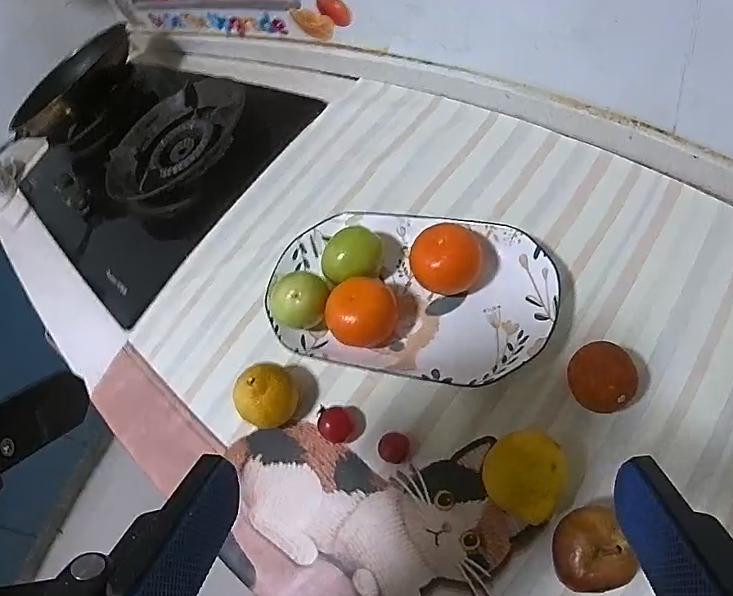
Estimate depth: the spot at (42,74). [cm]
98.0 cm, roughly.
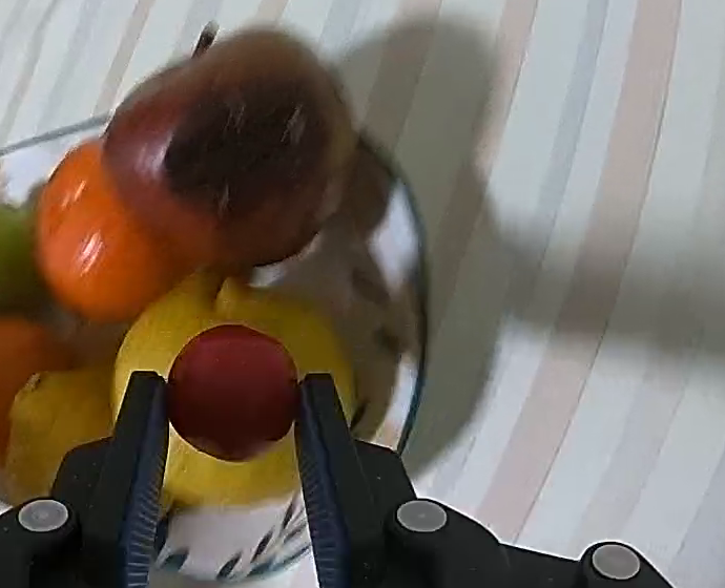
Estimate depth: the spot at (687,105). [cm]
16.7 cm, roughly.
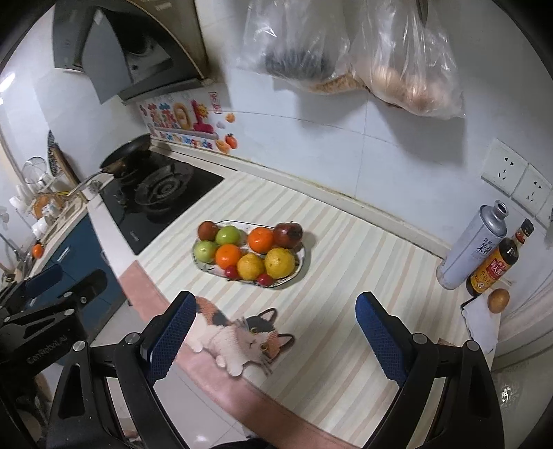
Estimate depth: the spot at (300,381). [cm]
32.8 cm, roughly.
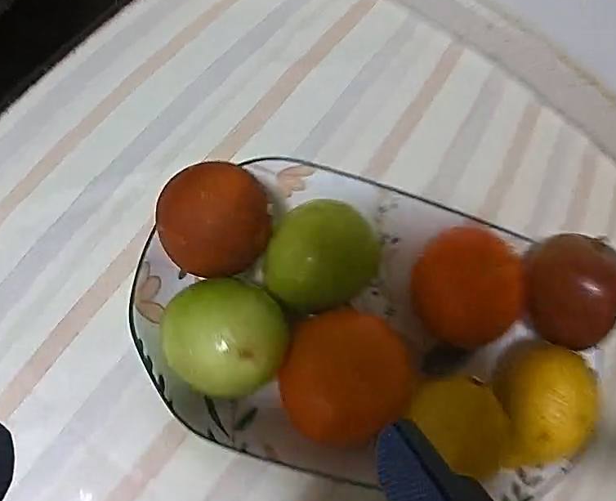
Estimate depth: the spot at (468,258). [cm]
24.8 cm, roughly.
